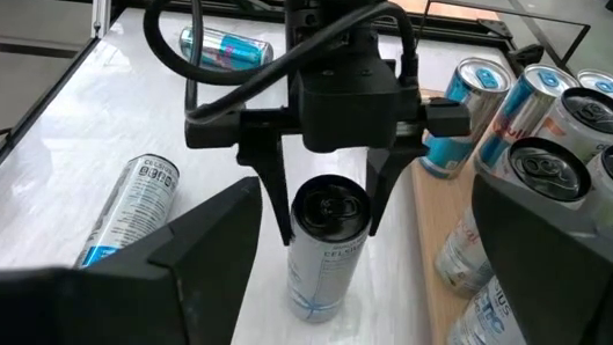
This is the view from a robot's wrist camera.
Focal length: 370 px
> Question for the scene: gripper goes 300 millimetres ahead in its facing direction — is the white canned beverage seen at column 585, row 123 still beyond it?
no
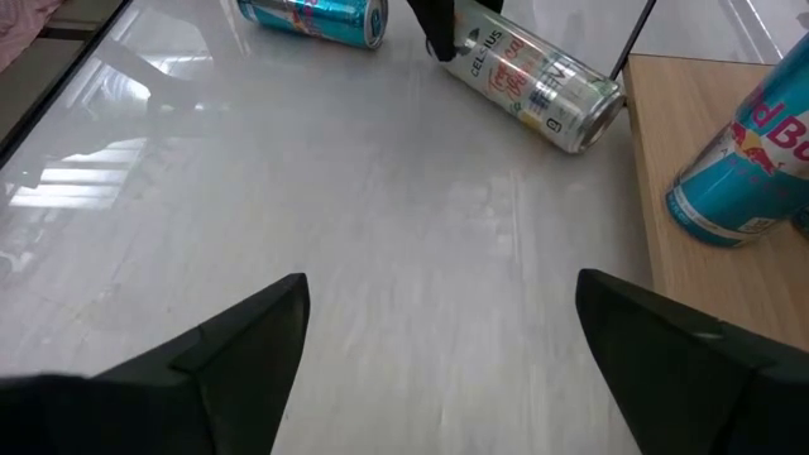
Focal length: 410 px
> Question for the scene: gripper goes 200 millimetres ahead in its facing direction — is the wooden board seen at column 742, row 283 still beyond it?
no
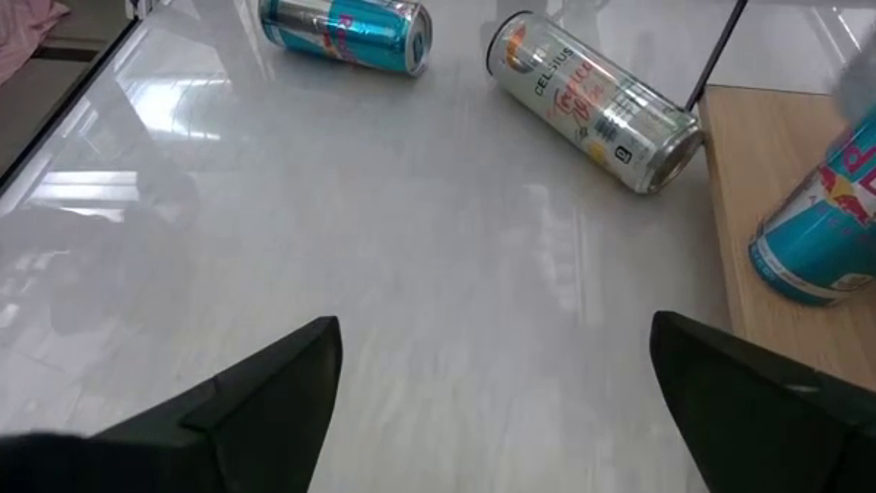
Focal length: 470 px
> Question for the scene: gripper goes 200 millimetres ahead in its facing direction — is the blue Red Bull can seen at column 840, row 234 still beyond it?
no
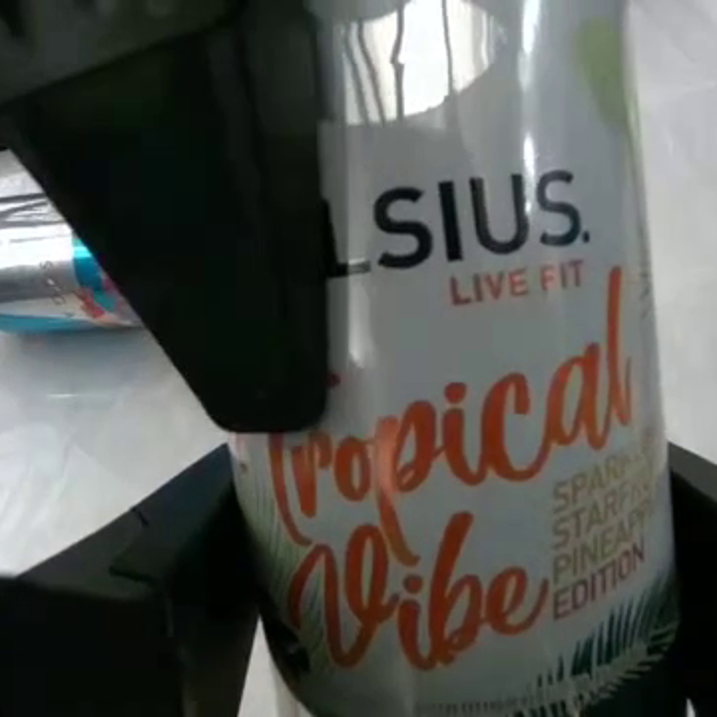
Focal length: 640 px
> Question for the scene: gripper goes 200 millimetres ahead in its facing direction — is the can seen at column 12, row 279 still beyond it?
no
